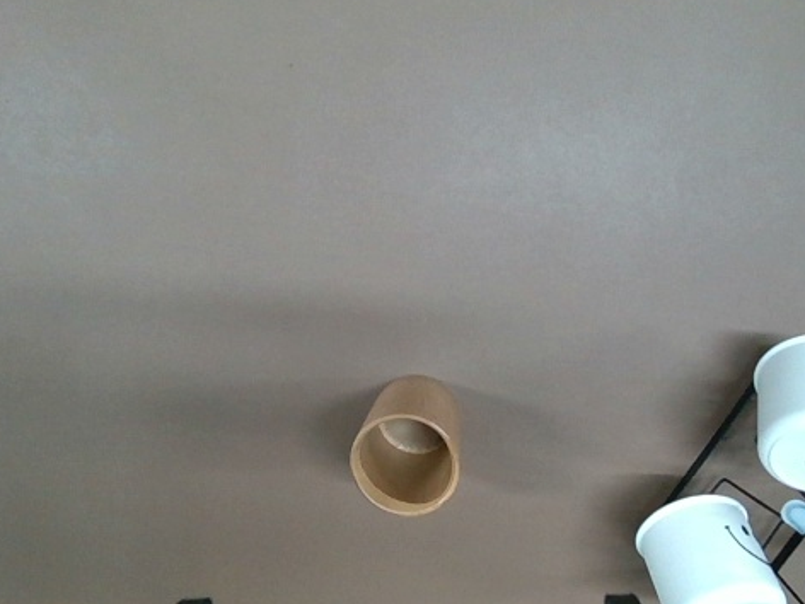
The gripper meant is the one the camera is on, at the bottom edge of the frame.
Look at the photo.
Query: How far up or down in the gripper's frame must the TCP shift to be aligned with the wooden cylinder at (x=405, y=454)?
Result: Down: 7.0 cm
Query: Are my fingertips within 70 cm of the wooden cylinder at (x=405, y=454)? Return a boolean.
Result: True
